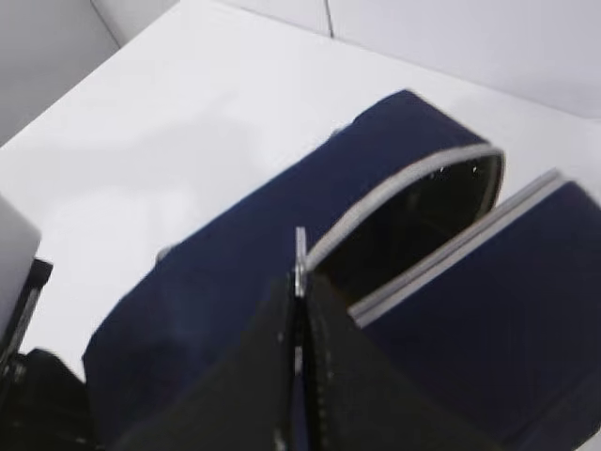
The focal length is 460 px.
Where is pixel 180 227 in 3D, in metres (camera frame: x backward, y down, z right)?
(-0.492, 0.021, -0.130)

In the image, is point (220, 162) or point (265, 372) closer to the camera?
point (265, 372)

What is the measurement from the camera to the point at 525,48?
0.436m

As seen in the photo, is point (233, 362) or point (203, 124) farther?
point (203, 124)

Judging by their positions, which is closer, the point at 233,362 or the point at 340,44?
the point at 233,362

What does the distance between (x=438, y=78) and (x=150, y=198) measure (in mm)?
353

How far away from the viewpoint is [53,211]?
0.550m

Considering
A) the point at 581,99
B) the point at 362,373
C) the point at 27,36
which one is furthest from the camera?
the point at 27,36

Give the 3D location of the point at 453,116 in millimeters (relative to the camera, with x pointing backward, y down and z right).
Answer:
(-490, -98, 159)

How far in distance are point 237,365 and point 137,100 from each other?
622 millimetres

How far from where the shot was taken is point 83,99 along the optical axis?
66.6 cm

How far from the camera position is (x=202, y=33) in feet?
2.249

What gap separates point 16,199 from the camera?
579 millimetres

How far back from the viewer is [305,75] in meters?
0.580

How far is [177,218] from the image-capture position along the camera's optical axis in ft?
1.643

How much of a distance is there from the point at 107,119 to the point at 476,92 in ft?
1.537

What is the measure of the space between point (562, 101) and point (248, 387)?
0.481 m

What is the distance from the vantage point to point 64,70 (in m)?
0.964

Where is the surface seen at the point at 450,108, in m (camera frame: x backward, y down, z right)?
(-0.496, -0.107, 0.158)

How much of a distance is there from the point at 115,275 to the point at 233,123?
222mm

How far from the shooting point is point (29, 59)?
0.894m

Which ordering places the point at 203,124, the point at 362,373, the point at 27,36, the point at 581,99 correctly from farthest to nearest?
the point at 27,36
the point at 203,124
the point at 581,99
the point at 362,373

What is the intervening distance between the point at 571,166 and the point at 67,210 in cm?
53.8
